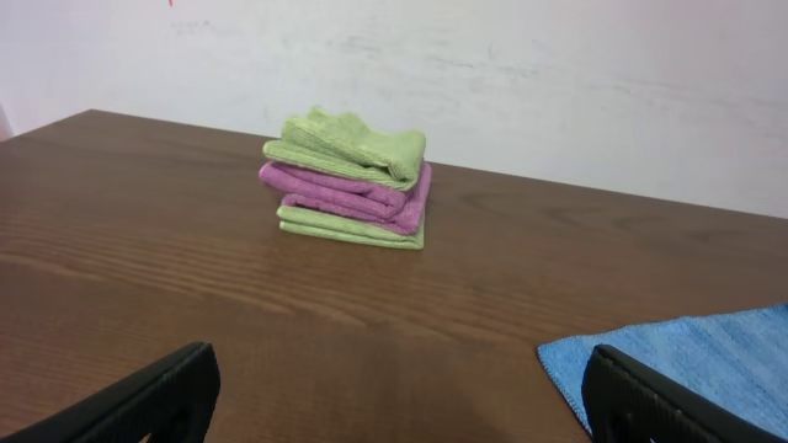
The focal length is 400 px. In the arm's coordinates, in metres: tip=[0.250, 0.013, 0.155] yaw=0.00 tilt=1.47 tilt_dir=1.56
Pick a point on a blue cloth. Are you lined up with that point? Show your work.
Blue cloth: at (720, 352)
Spot straight below the gripper: below the image
Offset right in the image ≈ 0.307 m
Offset up in the image ≈ 0.171 m
Image right, in the arm's axes = (cos(yaw), sin(yaw)) = (cos(0.00), sin(0.00)) = (1.000, 0.000)
Image up, in the arm's axes = (-sin(yaw), cos(yaw)) = (0.000, 1.000)
Move = offset right · image right + offset up · image up = 0.307 · (1.000, 0.000) + 0.171 · (0.000, 1.000) = (0.307, 0.171) m
Goal = tip + move = (0.250, 0.013) + (0.307, 0.171) = (0.557, 0.184) m
Distance to move = √(0.307² + 0.171²) = 0.351 m
Lined up (within 0.02 m)? 0.351 ≥ 0.02, so no
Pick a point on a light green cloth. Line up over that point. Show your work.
Light green cloth: at (329, 143)
Spot straight below the gripper: below the image
Offset right in the image ≈ -0.057 m
Offset up in the image ≈ 0.308 m
Image right, in the arm's axes = (cos(yaw), sin(yaw)) = (cos(0.00), sin(0.00)) = (1.000, 0.000)
Image up, in the arm's axes = (-sin(yaw), cos(yaw)) = (0.000, 1.000)
Move = offset right · image right + offset up · image up = -0.057 · (1.000, 0.000) + 0.308 · (0.000, 1.000) = (-0.057, 0.308) m
Goal = tip + move = (0.250, 0.013) + (-0.057, 0.308) = (0.193, 0.321) m
Distance to move = √((-0.057)² + 0.308²) = 0.313 m
Lined up before the move (within 0.02 m)? 0.313 ≥ 0.02, so no
